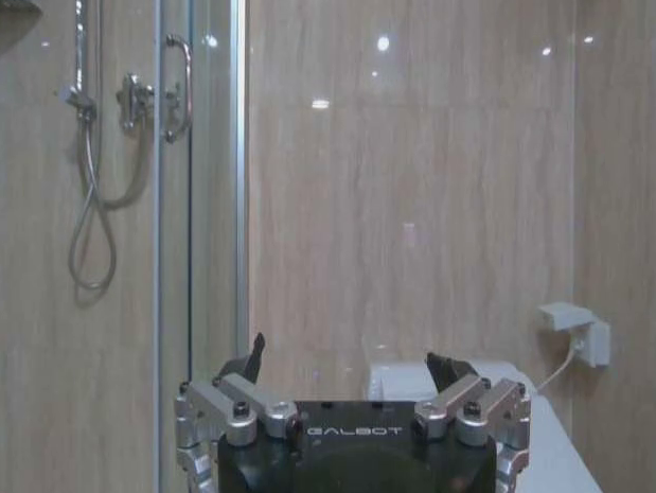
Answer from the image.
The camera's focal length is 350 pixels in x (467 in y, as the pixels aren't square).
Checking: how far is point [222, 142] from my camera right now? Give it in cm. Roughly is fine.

About 94 centimeters.

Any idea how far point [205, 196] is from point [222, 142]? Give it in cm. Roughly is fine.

About 21 centimeters.

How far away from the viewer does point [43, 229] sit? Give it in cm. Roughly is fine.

About 101 centimeters.

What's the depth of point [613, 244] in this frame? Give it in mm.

About 927 millimeters.

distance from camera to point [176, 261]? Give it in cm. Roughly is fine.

About 61 centimeters.

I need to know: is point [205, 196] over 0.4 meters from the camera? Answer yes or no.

Yes.

